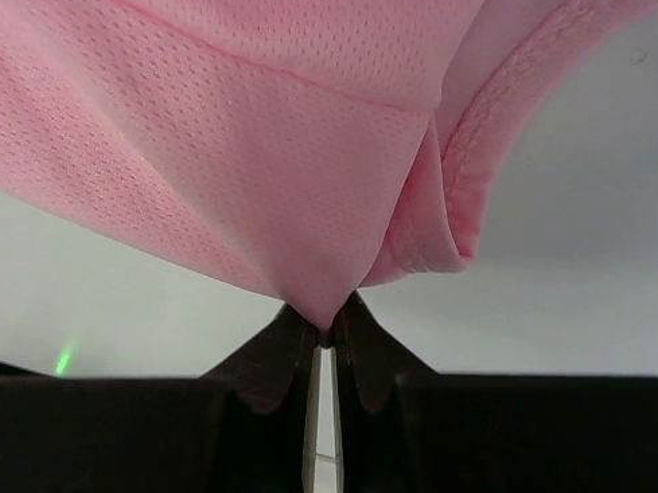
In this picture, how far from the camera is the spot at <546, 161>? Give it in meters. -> 0.120m
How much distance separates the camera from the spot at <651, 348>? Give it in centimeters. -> 19.5cm
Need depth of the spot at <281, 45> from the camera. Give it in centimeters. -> 10.5cm
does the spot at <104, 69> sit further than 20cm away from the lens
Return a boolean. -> false
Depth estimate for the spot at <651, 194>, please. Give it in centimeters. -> 12.6cm
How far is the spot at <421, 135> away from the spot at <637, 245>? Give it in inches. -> 2.9in
